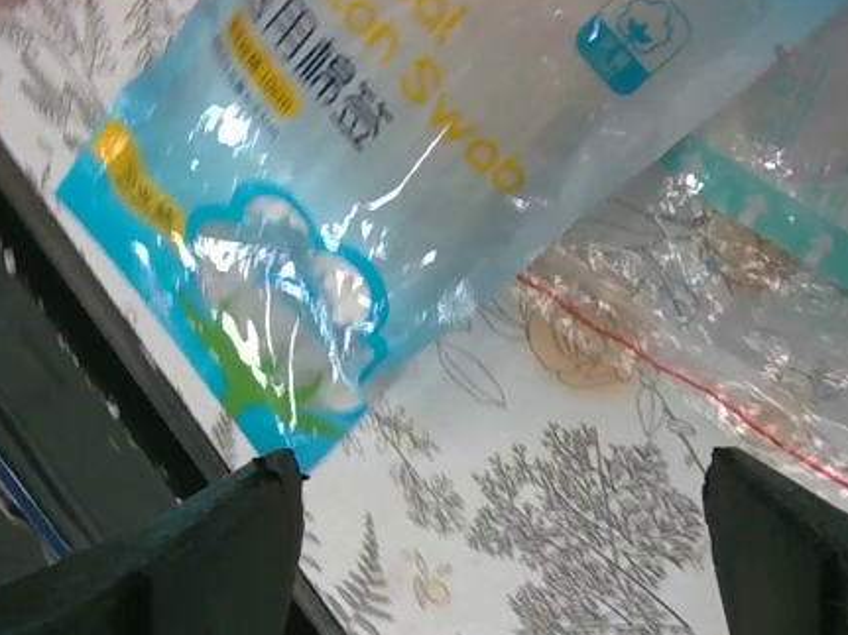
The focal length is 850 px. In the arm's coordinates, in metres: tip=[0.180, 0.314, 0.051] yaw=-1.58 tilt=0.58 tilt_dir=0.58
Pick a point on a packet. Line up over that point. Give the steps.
Packet: at (461, 42)
Going straight down, the gripper lands at: (577, 366)
Gap right in the image ≈ -0.019 m
Gap up in the image ≈ 0.068 m
Image right, in the arm's axes = (cos(yaw), sin(yaw)) = (cos(-1.58), sin(-1.58)) = (-0.009, -1.000)
Image up, in the arm's axes = (-sin(yaw), cos(yaw)) = (1.000, -0.009)
Move = gap right * image right + gap up * image up = -0.019 * (-0.009, -1.000) + 0.068 * (1.000, -0.009) = (0.068, 0.018) m
New position = tip + move = (0.180, 0.314) + (0.068, 0.018) = (0.248, 0.332) m
Distance to move = sqrt(0.068^2 + 0.018^2) = 0.070 m
Lined up to begin with (within 0.02 m)? 0.070 >= 0.02, so no
